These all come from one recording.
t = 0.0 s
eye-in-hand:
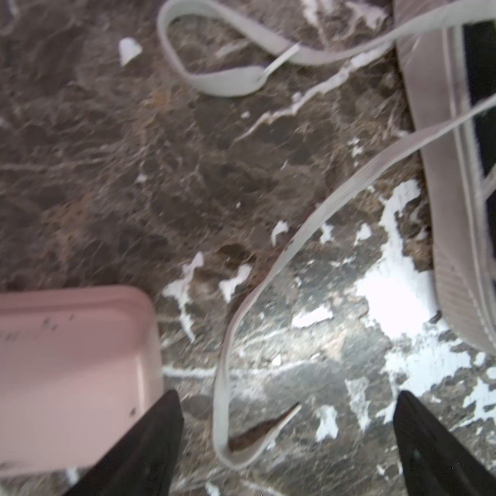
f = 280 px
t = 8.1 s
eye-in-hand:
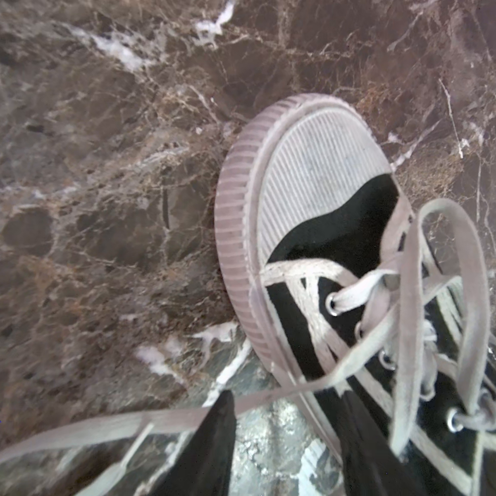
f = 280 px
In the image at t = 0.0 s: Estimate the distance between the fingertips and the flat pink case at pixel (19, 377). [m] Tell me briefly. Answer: Looks like 0.11 metres.
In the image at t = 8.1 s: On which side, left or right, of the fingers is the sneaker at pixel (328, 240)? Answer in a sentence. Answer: It's right for the sneaker at pixel (328, 240).
